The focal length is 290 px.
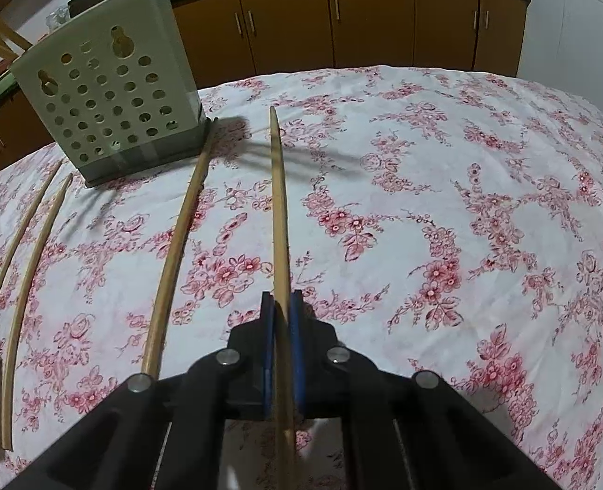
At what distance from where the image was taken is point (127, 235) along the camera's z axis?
170 mm

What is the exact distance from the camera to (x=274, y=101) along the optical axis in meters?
0.254

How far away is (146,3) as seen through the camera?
0.353 ft

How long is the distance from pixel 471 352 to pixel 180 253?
0.163 m

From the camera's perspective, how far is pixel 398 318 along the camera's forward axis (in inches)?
4.95

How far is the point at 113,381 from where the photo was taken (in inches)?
4.46

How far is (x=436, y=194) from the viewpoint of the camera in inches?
6.61

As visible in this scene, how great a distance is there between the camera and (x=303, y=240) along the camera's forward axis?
156mm

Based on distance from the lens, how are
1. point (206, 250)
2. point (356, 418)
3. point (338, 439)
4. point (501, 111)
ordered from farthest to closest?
1. point (501, 111)
2. point (206, 250)
3. point (338, 439)
4. point (356, 418)

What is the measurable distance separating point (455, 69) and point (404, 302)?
1628 mm

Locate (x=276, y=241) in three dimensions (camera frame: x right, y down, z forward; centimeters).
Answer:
(-1.3, -0.2, 15.4)

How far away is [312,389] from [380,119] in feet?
0.723

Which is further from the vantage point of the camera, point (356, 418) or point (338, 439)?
point (338, 439)

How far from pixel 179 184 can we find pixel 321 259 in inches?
4.78

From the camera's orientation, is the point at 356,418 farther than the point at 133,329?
No

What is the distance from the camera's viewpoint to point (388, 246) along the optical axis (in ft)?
0.488

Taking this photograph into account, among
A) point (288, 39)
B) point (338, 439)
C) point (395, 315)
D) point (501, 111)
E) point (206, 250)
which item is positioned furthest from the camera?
point (288, 39)

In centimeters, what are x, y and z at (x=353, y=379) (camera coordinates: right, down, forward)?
(1.4, 3.5, 6.9)

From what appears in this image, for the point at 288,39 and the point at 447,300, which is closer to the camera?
the point at 447,300

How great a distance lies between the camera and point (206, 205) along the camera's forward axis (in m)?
0.179

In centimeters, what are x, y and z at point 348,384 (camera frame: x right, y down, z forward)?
(1.3, 3.6, 6.8)

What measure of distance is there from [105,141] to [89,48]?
0.270 ft

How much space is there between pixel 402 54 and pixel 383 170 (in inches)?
53.94
